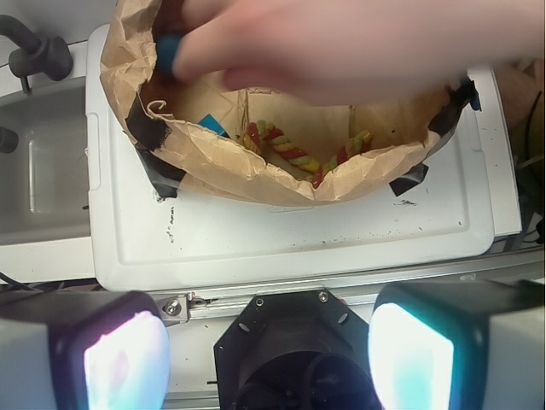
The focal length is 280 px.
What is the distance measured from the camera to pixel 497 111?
27.4 cm

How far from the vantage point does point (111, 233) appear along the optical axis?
27.6cm

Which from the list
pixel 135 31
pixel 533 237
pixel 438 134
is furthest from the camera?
pixel 533 237

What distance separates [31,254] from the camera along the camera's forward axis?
0.938 ft

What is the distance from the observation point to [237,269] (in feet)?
0.884

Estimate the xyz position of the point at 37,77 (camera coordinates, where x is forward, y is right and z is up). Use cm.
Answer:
(30.9, -26.4, 15.7)

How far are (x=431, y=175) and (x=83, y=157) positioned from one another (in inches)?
14.54

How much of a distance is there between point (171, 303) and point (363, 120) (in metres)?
0.260

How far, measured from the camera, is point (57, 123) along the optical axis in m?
0.309

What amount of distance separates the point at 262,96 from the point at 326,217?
0.452 feet

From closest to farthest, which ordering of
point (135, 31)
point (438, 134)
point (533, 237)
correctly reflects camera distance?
1. point (438, 134)
2. point (135, 31)
3. point (533, 237)

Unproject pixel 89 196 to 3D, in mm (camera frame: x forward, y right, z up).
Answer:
(281, -174, 13)

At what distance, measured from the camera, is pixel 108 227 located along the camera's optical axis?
277mm

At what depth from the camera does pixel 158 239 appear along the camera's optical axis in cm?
27.5

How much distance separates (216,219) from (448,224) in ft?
0.746

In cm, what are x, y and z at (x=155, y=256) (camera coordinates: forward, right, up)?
(27.4, -10.2, -4.7)

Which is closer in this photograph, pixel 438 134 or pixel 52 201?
pixel 438 134

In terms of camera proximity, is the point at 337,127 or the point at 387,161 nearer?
the point at 387,161

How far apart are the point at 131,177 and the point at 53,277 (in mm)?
136

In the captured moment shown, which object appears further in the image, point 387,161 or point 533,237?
point 533,237

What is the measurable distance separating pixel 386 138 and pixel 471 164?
0.295ft

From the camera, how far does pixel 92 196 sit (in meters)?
0.280

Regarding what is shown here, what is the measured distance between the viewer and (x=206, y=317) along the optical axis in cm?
26.6
